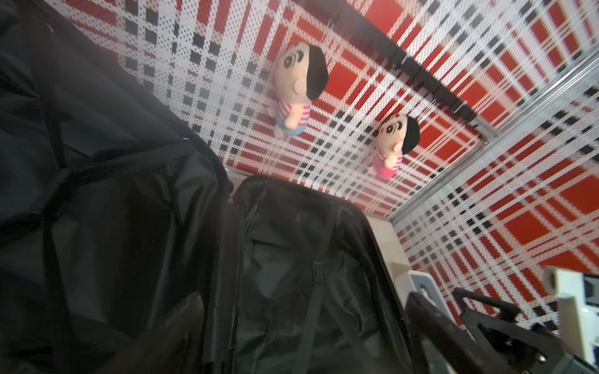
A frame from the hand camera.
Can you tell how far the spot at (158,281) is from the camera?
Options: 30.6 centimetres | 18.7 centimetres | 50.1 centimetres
30.6 centimetres

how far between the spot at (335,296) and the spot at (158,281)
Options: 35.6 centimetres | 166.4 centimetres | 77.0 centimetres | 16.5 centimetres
35.6 centimetres

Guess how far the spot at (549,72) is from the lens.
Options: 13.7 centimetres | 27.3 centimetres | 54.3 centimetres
54.3 centimetres

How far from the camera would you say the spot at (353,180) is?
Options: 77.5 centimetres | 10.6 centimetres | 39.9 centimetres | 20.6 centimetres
77.5 centimetres

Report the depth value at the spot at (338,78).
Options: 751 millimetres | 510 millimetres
510 millimetres

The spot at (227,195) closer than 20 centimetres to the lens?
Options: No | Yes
No

